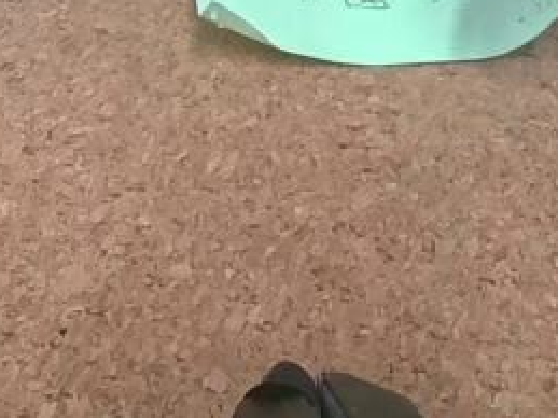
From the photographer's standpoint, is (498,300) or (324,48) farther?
(324,48)

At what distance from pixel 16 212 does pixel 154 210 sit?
22 millimetres

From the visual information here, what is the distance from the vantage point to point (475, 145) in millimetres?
154

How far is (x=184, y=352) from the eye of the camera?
0.114m

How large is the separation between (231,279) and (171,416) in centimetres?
2.6

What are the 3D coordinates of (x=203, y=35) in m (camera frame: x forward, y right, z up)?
(0.180, -0.016, 0.035)

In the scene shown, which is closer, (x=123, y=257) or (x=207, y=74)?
(x=123, y=257)

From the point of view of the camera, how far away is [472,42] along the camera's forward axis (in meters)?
0.181

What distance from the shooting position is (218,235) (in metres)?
0.133

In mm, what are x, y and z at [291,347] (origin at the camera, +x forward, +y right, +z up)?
(115, 2, -19)

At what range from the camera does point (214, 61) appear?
0.173 metres

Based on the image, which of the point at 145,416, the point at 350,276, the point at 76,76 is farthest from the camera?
the point at 76,76

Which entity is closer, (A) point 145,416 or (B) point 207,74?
(A) point 145,416

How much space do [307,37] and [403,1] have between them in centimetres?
2.7

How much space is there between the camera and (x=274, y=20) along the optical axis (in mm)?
185

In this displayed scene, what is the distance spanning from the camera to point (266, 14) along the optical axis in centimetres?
18.7

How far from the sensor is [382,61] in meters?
0.174

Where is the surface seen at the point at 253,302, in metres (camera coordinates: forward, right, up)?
(0.122, -0.004, -0.014)

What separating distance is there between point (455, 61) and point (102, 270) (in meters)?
0.088

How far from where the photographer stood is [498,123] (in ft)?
0.524

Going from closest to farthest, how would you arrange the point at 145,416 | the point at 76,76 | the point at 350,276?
the point at 145,416 < the point at 350,276 < the point at 76,76

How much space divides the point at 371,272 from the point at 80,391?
0.046 meters
